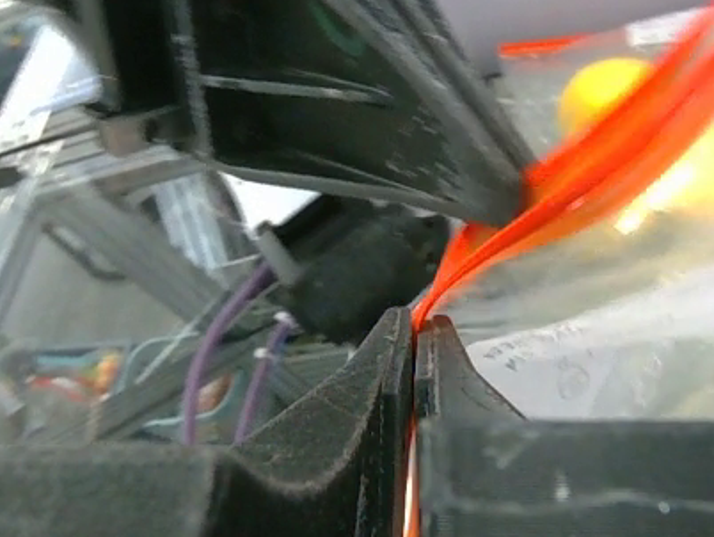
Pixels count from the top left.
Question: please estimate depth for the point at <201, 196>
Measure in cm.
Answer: 118.8 cm

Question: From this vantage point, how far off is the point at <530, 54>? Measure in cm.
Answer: 61.0 cm

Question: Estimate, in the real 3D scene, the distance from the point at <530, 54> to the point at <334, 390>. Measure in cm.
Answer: 57.1 cm

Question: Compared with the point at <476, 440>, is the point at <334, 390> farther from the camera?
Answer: yes

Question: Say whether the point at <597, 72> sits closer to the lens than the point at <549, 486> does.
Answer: no

